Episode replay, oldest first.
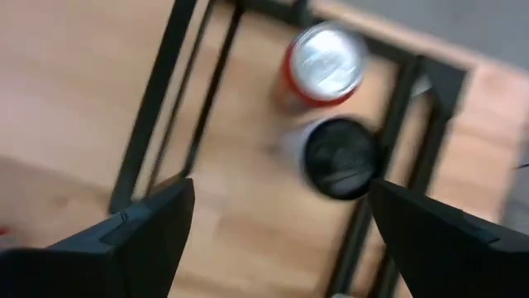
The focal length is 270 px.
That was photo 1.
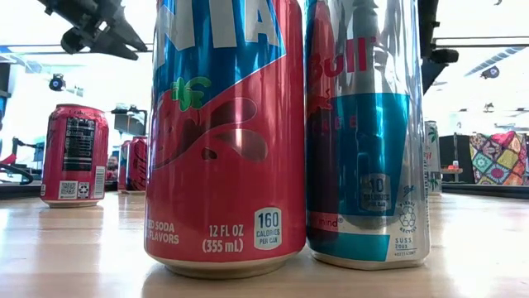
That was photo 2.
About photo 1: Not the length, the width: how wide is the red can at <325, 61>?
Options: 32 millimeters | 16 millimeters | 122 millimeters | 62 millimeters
62 millimeters
